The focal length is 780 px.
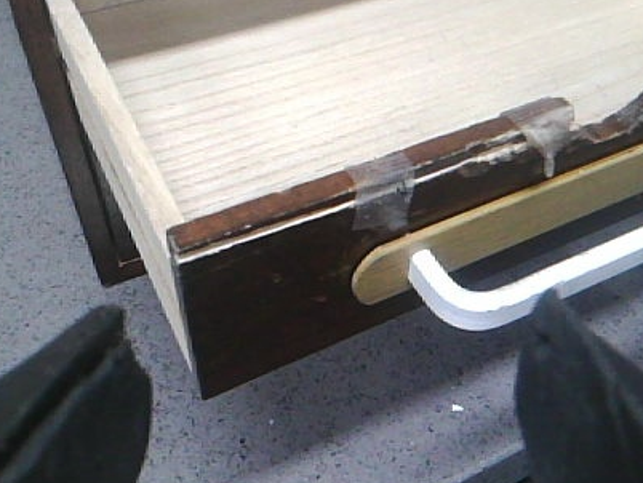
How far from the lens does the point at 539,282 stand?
0.256m

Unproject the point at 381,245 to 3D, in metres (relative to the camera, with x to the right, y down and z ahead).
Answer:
(0.019, 0.001, 0.252)

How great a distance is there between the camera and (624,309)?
420 millimetres

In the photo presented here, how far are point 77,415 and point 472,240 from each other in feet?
0.640

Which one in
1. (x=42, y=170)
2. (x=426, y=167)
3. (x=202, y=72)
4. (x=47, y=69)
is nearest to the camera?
(x=426, y=167)

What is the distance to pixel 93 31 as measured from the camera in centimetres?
38.2

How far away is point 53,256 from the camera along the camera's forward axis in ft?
1.505

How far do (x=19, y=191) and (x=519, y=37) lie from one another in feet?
1.038

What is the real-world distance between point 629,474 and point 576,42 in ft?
1.109

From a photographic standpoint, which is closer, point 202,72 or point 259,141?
point 259,141

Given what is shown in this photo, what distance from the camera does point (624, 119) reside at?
274 mm

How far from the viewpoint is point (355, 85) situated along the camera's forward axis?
0.363 meters

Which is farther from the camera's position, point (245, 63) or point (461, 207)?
point (245, 63)

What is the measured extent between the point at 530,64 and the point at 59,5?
21.5 cm

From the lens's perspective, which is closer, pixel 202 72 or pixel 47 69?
pixel 47 69

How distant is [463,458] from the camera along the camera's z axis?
369mm

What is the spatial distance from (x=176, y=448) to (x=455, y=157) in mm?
212

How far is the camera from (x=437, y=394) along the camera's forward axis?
15.37 inches

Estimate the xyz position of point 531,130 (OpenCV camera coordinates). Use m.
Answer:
(0.068, -0.036, 0.249)

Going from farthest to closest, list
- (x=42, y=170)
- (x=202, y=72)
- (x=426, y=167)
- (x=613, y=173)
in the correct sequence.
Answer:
1. (x=42, y=170)
2. (x=202, y=72)
3. (x=613, y=173)
4. (x=426, y=167)

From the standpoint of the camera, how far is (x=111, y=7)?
1.288 feet

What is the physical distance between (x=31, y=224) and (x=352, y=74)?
0.749 ft

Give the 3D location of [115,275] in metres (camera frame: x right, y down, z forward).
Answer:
(-0.114, 0.019, 0.440)
